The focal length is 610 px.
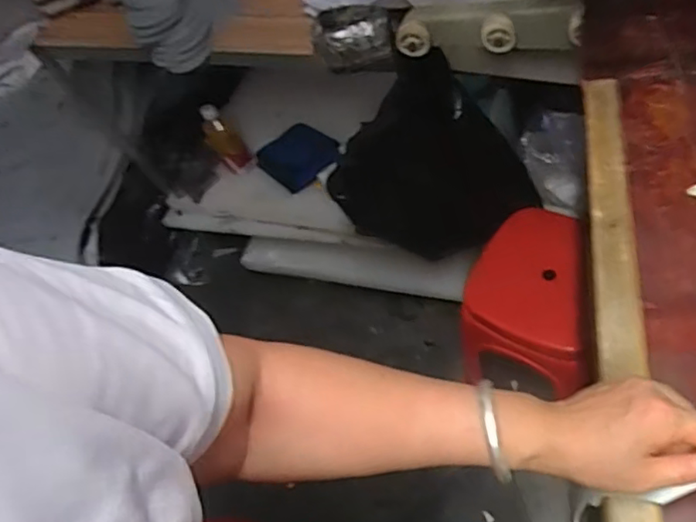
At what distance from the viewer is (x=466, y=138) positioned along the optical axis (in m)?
0.963

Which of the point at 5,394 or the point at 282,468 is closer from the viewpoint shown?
the point at 5,394

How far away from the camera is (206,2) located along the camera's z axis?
1.140 m

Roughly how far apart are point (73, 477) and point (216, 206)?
131.2cm

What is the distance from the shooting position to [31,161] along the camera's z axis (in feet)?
5.227

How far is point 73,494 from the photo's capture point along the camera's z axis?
23.4cm

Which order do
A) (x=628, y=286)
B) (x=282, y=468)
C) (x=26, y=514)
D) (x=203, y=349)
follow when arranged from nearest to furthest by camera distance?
(x=26, y=514) < (x=203, y=349) < (x=282, y=468) < (x=628, y=286)

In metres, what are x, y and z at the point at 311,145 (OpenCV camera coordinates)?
(-0.068, -0.260, 1.433)

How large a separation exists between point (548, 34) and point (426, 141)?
0.960 feet

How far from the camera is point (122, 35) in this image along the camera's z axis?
3.979 ft

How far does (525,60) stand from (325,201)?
676mm

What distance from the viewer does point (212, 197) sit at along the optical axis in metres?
1.511

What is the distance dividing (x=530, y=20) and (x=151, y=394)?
2.099ft

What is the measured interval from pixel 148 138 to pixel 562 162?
106.0 centimetres

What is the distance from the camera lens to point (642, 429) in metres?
0.335

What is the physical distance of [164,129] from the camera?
168.0cm

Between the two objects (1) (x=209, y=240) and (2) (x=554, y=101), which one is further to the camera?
(1) (x=209, y=240)

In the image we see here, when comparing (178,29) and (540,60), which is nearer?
(540,60)

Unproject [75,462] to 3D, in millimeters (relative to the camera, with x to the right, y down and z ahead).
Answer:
(-93, 72, 237)

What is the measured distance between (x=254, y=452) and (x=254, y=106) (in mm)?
1301

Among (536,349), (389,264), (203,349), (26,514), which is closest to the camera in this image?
(26,514)

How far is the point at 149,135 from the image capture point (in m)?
1.695

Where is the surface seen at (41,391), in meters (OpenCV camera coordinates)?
(-0.102, 0.046, 0.235)
